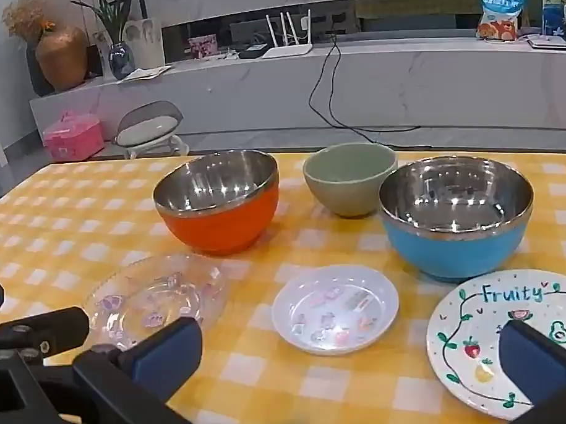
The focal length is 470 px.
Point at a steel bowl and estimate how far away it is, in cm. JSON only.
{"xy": [453, 216], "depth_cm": 39.8}
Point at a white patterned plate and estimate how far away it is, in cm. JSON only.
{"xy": [563, 308], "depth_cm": 32.4}
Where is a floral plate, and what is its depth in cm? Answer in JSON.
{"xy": [158, 291], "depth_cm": 40.2}
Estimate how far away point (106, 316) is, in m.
0.38
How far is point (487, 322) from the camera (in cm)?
32.7
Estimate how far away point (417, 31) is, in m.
1.80
